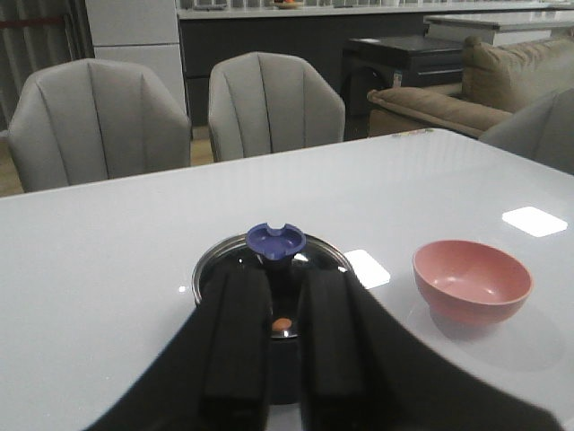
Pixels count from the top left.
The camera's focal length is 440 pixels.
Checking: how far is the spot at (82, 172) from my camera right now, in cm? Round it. Roughly 133 cm from the viewpoint.
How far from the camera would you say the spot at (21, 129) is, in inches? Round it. Roughly 46 in from the viewpoint.
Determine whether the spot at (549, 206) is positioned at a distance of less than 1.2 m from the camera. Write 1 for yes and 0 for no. 1
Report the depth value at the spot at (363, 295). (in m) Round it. 0.10 m, roughly.
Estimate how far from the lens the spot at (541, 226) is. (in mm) Maybe 742 mm.
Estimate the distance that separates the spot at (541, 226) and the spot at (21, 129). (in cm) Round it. 122 cm or so.
